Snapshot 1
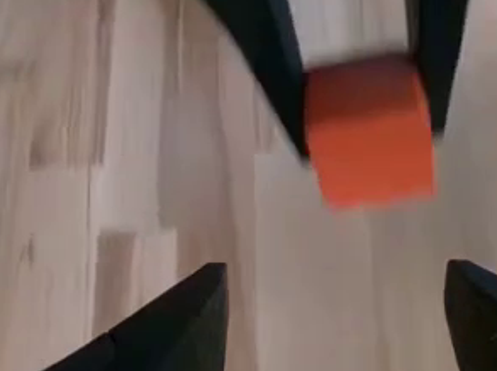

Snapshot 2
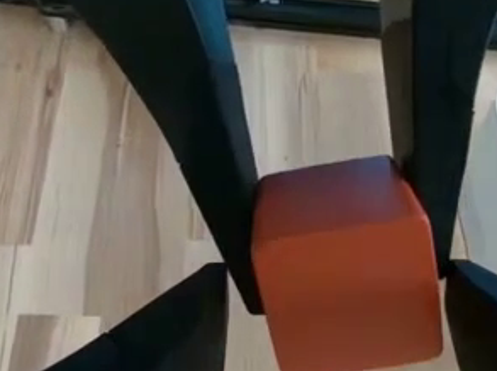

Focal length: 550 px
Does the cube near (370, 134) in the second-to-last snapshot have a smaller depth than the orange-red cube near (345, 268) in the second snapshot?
no
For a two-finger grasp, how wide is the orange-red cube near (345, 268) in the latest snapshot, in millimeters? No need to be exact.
34mm
